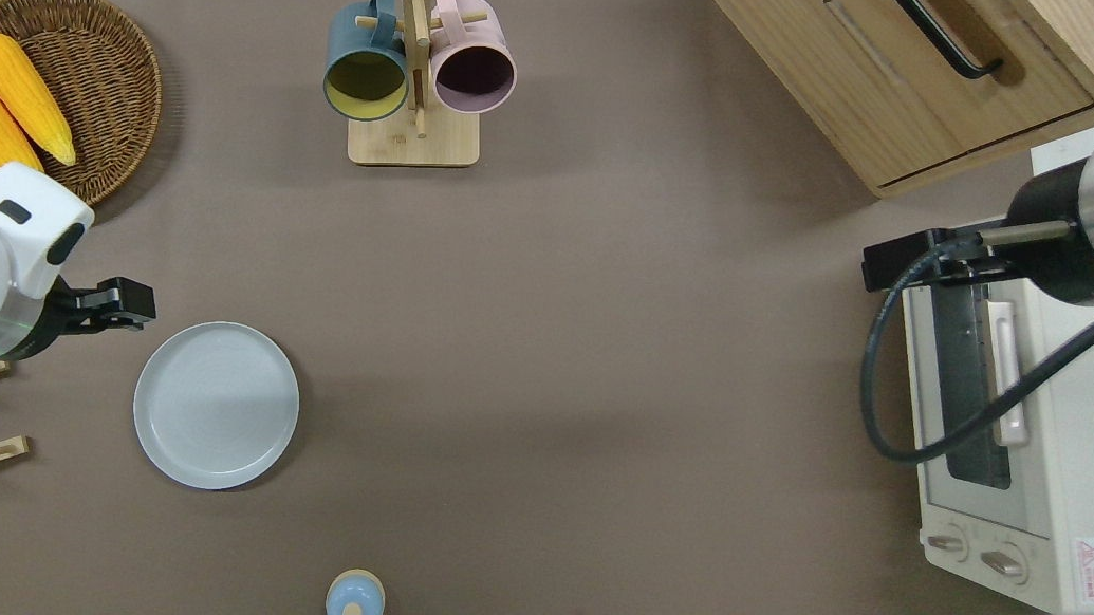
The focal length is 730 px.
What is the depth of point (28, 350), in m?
0.502
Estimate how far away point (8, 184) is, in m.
0.468
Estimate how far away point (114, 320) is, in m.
0.586
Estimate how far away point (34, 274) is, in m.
0.452
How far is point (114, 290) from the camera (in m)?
0.548
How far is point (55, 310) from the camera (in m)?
0.505
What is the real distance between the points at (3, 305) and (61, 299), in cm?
8.4
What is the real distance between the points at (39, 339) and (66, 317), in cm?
2.6
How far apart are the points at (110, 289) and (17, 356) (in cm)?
7.6
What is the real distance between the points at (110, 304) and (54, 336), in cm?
4.3
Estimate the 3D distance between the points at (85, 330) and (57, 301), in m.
0.062
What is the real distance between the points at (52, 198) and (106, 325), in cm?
14.6
